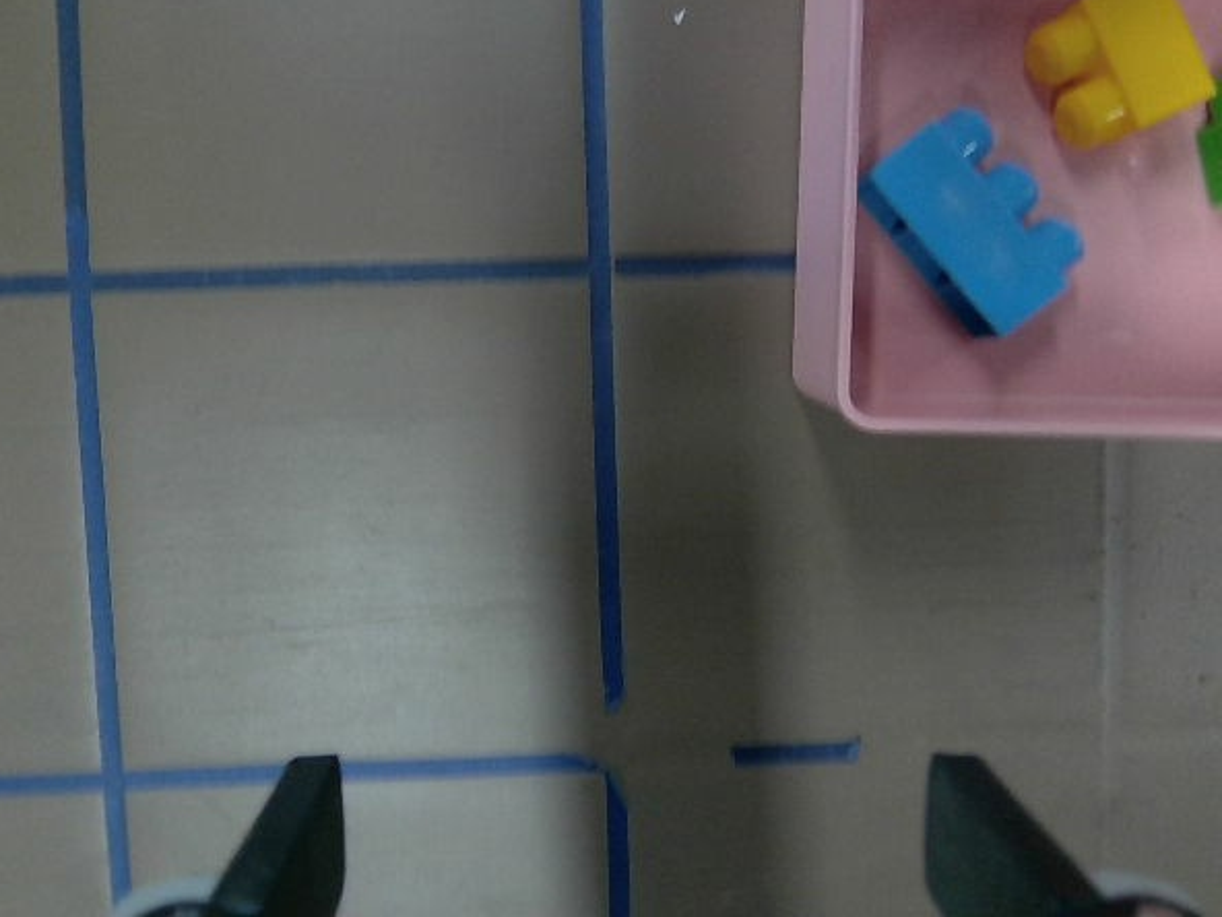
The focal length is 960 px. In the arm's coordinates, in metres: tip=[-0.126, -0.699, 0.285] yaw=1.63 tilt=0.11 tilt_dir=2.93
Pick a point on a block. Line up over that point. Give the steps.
Block: at (954, 215)
Spot straight below the gripper: (581, 542)
Offset right in the image ≈ 0.163 m
Offset up in the image ≈ 0.143 m
Image right, in the arm's axes = (cos(yaw), sin(yaw)) = (cos(1.63), sin(1.63)) = (-0.059, 0.998)
Image up, in the arm's axes = (-sin(yaw), cos(yaw)) = (-0.998, -0.059)
Move = offset right × image right + offset up × image up = 0.163 × (-0.059, 0.998) + 0.143 × (-0.998, -0.059) = (-0.152, 0.154) m
New position = tip + move = (-0.126, -0.699) + (-0.152, 0.154) = (-0.278, -0.545) m
Length of the move = √((-0.152)² + 0.154²) = 0.216 m
Lined up before moving (within 0.02 m)? 0.216 ≥ 0.02, so no
